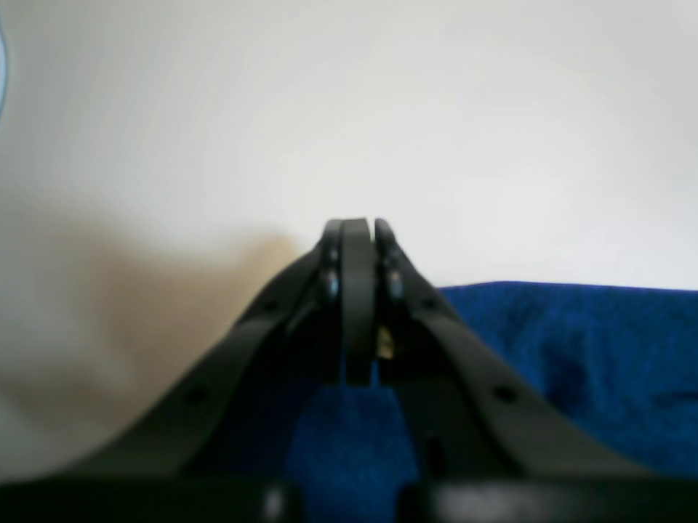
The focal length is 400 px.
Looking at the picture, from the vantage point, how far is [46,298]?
0.21 meters

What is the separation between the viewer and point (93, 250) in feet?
0.67

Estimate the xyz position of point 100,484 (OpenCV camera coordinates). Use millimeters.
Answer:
(-24, 22, 38)

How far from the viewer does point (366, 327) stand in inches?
3.88

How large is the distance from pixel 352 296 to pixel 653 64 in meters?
0.15

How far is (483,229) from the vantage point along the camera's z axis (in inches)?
6.25

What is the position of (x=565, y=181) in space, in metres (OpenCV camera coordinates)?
(0.085, -0.031, 0.153)

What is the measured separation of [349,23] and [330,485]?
201 mm

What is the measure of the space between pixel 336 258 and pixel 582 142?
11.6cm

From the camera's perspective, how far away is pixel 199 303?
0.19 m

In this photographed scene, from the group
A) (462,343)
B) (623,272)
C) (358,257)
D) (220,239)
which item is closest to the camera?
(462,343)

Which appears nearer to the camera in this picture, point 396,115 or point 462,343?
point 462,343

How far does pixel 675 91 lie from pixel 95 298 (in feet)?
0.89

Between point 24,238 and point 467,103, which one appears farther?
point 24,238

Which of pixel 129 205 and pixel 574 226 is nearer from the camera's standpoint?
pixel 574 226

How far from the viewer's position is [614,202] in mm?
148

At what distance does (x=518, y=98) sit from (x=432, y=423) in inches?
5.51

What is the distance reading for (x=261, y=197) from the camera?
18.4cm

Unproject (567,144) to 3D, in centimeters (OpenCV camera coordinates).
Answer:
(8.6, -4.6, 15.5)

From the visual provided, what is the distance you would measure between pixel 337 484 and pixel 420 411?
9.5 cm

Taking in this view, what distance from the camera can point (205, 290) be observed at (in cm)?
18.6

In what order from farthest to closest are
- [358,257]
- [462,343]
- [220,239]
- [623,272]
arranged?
[220,239] → [623,272] → [358,257] → [462,343]

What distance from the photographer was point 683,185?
0.471ft
